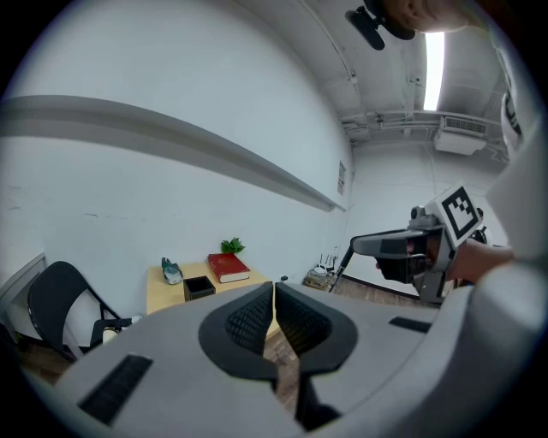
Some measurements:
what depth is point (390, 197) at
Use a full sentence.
From where the picture was taken, point (390, 197) is about 213.1 centimeters away.

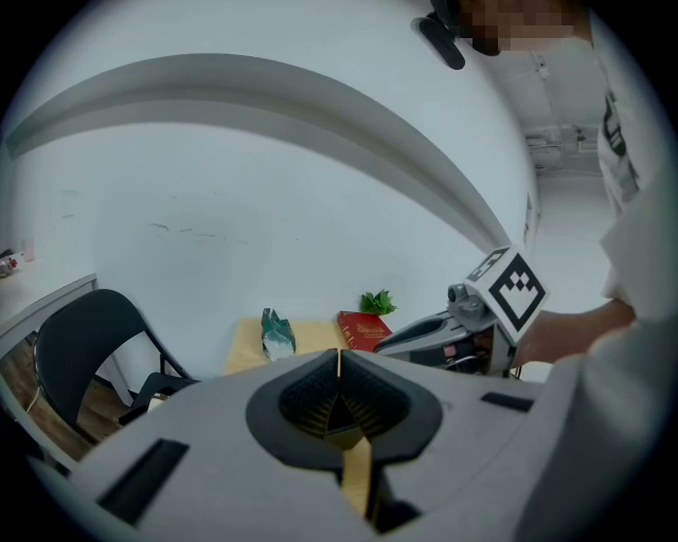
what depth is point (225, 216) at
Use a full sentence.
From where the picture was taken, point (225, 216) is about 41.9 centimeters away.

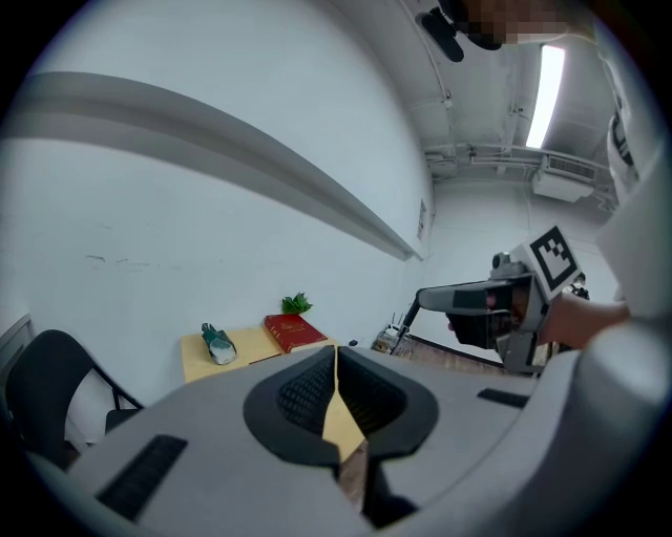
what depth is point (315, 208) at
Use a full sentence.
From where the picture was taken, point (315, 208) is about 84.9 centimeters away.

